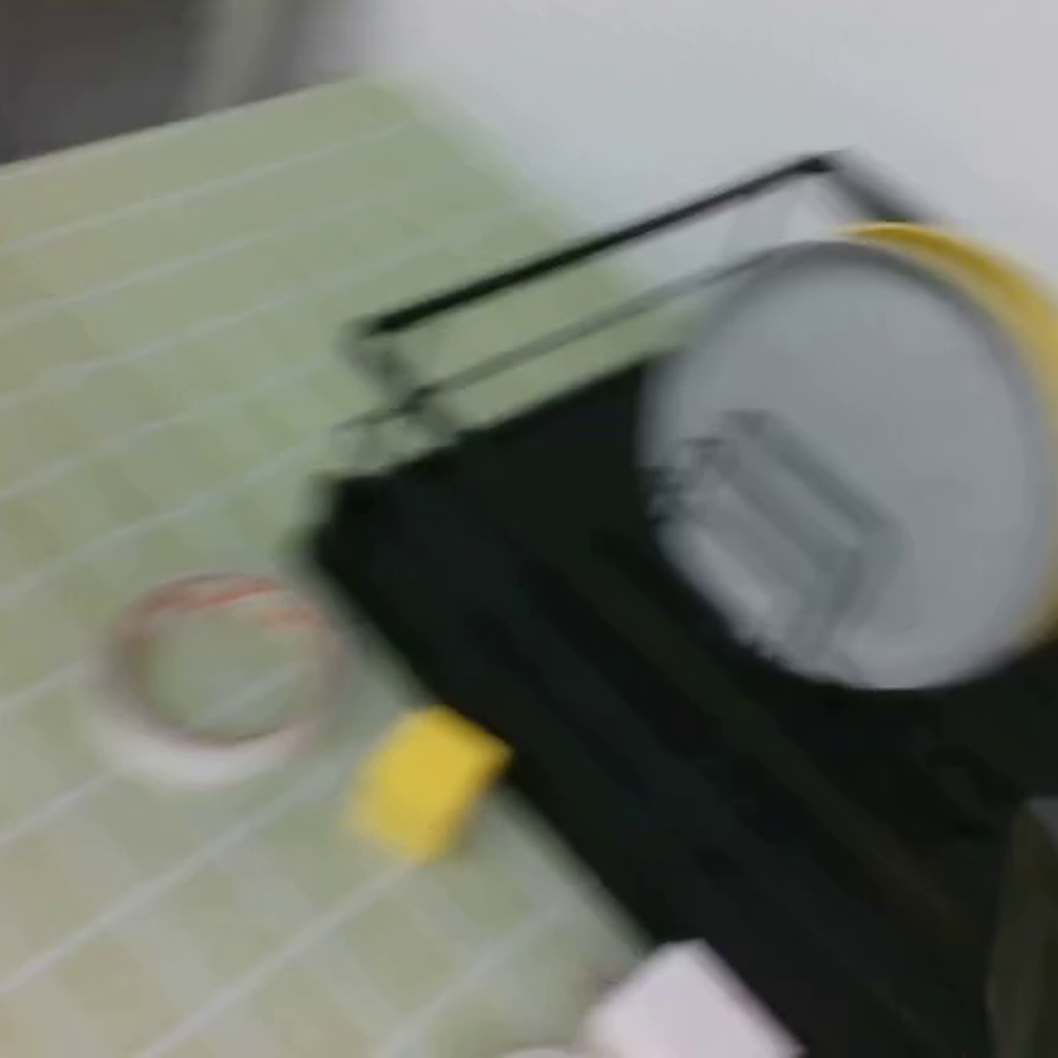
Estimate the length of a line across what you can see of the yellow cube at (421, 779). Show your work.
True span: about 4.3 cm
Edges: (376, 750), (472, 813)
Apparent span = sqrt((472 - 376)^2 + (813 - 750)^2) = 115 px
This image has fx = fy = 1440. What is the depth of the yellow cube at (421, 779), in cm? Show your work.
Depth = focal length * true span / apparent span = 1440 * 4.3 / 115 = 53.8 cm
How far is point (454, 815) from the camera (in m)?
0.53
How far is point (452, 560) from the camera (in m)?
0.60
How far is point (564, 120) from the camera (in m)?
0.88
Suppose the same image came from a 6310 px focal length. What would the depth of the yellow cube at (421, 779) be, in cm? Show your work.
Depth = focal length * true span / apparent span = 6310 * 4.3 / 115 = 235.9 cm
